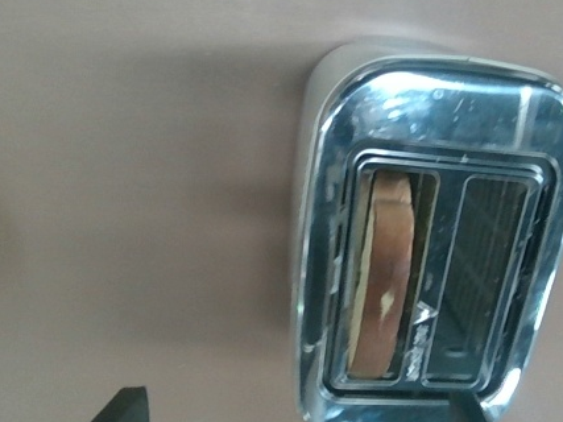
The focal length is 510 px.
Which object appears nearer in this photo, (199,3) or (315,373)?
(315,373)

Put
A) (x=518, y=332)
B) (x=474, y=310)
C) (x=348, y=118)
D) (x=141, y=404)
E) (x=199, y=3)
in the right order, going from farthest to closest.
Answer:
(x=199, y=3), (x=474, y=310), (x=518, y=332), (x=348, y=118), (x=141, y=404)

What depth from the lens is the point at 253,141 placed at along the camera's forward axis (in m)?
0.45

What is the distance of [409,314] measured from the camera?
301 mm

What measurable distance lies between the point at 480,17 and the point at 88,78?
0.32 meters

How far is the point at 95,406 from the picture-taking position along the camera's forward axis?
0.55m

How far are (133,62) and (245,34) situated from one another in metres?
0.09

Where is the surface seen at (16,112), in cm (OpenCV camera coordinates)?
(-21.6, -8.0, 44.3)

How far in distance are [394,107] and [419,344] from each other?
0.15m

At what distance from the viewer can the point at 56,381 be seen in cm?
54.0

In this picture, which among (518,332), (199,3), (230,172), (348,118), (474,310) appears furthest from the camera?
(230,172)

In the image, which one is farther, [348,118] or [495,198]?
[495,198]

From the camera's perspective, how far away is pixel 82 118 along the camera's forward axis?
444 mm

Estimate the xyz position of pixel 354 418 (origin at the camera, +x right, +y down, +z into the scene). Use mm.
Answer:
(47, 135, 326)

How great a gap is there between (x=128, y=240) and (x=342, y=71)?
0.922 ft

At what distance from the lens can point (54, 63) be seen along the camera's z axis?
429 millimetres

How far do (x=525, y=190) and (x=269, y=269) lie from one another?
27.2cm

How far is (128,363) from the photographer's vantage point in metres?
0.53

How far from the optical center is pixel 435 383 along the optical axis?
321mm

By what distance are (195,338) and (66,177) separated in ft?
0.64

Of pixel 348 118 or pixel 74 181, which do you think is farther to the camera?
pixel 74 181

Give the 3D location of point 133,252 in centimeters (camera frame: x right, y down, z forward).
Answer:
(-13.4, 3.9, 48.7)

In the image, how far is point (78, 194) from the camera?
18.43 inches
